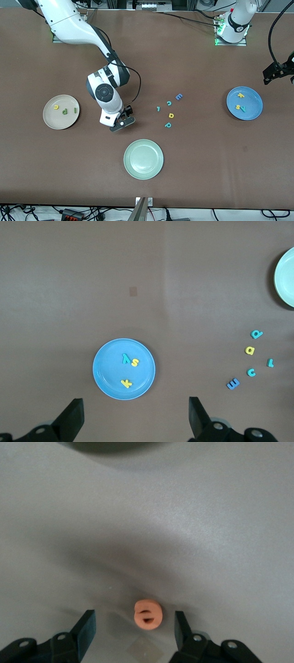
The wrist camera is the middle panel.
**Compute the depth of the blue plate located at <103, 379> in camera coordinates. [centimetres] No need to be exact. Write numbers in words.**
fifty-eight centimetres

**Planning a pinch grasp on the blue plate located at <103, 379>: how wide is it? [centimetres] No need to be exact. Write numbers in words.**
twenty centimetres

